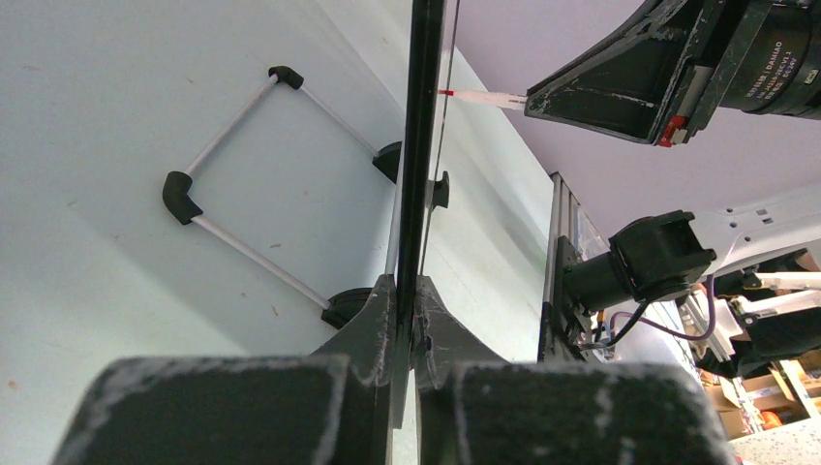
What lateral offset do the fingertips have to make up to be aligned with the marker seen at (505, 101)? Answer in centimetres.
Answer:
right: 6.6 cm
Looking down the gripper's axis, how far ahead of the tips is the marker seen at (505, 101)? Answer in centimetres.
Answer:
17.3 cm
